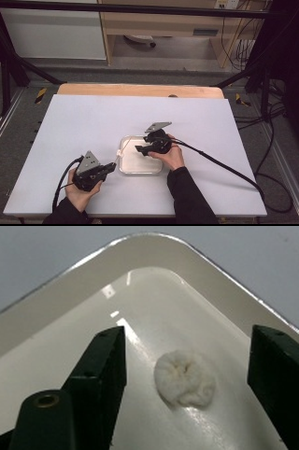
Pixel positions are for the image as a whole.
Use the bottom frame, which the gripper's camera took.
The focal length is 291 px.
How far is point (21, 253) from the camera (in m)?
0.177
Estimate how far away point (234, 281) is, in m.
0.125
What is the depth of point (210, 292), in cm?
13.8
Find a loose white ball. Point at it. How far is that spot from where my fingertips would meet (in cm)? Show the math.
Where the fingertips would meet: at (186, 345), depth ≈ 11.2 cm
Loose white ball: at (184, 377), depth ≈ 11.4 cm
Forward = object depth - fingertip depth = 11.4 - 11.2 = 0.2 cm
Right of the fingertips ≈ -0.1 cm
Down from the fingertips ≈ 1.3 cm
Distance = sqrt(forward^2 + right^2 + down^2) = sqrt(0.2^2 + (-0.1)^2 + 1.3^2) = 1.3 cm
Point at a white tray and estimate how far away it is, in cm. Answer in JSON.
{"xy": [47, 343], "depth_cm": 14.0}
